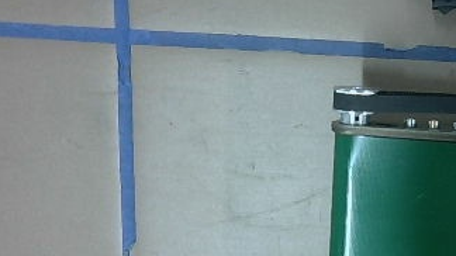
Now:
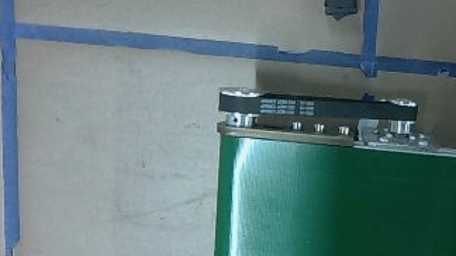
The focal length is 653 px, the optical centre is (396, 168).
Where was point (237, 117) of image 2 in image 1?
[351, 115]
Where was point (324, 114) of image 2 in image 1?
[438, 110]
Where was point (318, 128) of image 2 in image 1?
[432, 125]
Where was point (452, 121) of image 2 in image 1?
out of view
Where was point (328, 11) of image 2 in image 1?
[435, 6]
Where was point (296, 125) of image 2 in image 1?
[410, 122]
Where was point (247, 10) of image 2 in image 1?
[352, 8]
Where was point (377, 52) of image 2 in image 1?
out of view
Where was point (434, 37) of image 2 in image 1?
out of view
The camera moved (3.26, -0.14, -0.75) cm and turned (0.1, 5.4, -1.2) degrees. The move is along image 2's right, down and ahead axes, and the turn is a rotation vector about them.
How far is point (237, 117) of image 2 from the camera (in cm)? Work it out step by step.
Match in image 1: (351, 115)
Lens distortion: small
With the camera's turn undone = (351, 115) rotated by (-0.1, -5.4, 1.2) degrees = (290, 114)
Parallax in x = 290 - 237 = 53 px
Pixels from centre = 290 - 396 = -106 px
Depth = (focal length * move right - pixels from centre * move ahead) / parallax = (653 * 3.26 - (-106) * (-0.75)) / 53 = (2128.78 - 79.5) / 53 = 2049.28 / 53 = 38.7 cm
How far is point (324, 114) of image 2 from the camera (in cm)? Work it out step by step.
Match in image 1: (438, 110)
Lens distortion: small
With the camera's turn undone = (438, 110) rotated by (-0.1, -5.4, 1.2) degrees = (378, 111)
Parallax in x = 378 - 324 = 54 px
Pixels from centre = 378 - 396 = -18 px
Depth = (focal length * move right - pixels from centre * move ahead) / parallax = (653 * 3.26 - (-18) * (-0.75)) / 54 = (2128.78 - 13.5) / 54 = 2115.28 / 54 = 39.2 cm
